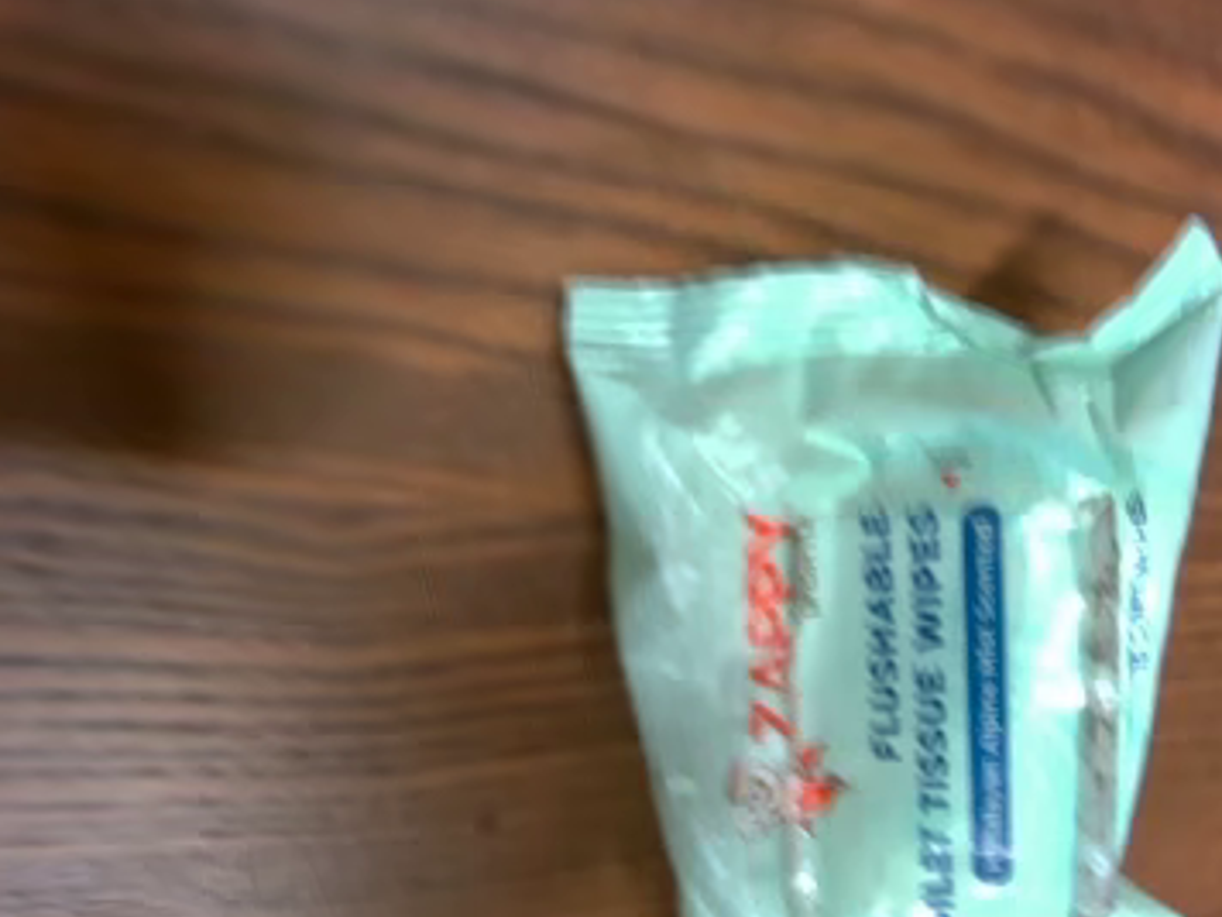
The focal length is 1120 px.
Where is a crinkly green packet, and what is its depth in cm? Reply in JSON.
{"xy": [901, 468], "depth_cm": 13.3}
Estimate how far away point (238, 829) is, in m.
0.151
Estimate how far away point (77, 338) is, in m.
0.120
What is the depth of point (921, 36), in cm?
14.4
